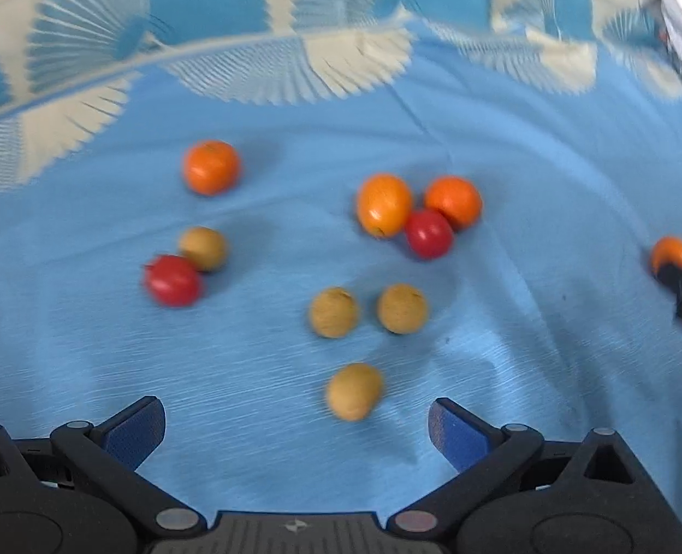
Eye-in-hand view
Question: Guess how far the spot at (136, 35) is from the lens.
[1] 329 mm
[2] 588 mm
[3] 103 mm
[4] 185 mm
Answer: [1] 329 mm

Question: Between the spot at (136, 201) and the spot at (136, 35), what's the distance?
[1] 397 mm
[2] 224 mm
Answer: [2] 224 mm

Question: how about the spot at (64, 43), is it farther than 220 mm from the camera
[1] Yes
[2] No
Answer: [1] Yes

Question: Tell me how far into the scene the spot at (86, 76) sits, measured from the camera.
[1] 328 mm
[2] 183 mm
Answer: [1] 328 mm

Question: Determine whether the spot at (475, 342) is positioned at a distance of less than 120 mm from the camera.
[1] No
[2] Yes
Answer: [1] No

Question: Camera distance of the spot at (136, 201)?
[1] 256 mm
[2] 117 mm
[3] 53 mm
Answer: [1] 256 mm

